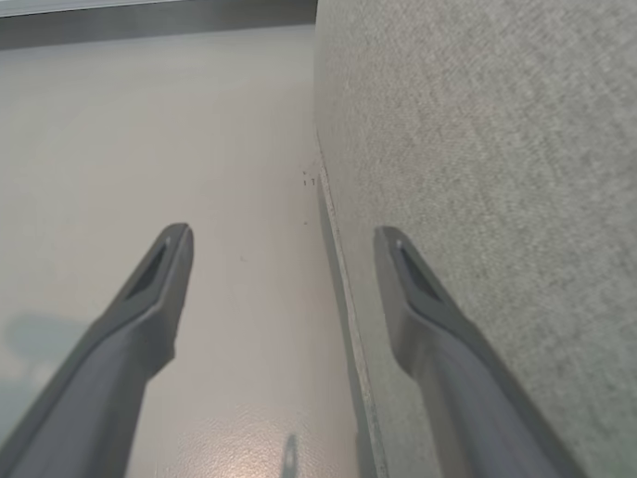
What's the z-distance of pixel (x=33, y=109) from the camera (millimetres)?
The z-distance from the camera to pixel (x=33, y=109) is 551 millimetres.

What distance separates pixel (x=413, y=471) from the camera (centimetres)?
The camera sees pixel (x=413, y=471) at a depth of 17.4 centimetres.

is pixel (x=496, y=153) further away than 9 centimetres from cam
Yes.

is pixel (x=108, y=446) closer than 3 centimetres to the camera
No.

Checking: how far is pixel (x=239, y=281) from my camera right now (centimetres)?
Pixel (x=239, y=281) has a depth from the camera of 43.3 centimetres.

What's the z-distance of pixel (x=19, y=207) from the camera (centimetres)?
Pixel (x=19, y=207) is at a depth of 46.7 centimetres.

